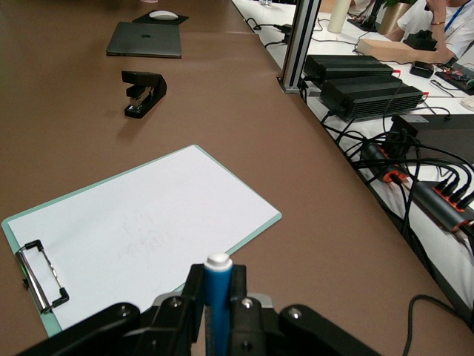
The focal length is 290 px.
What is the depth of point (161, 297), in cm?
12.8
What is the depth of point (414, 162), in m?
0.472
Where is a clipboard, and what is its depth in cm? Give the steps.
Location: (122, 239)
Edge pixels: (37, 279), (256, 192)
Apparent size = sqrt((256 - 37)^2 + (279 - 192)^2) = 236 px
Physical size: about 30.2 cm
Depth = focal length * physical size / apparent size = 290 * 30.2 / 236 = 37.1 cm
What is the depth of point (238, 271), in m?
0.150
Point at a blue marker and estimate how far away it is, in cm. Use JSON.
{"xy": [218, 266], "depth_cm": 14.3}
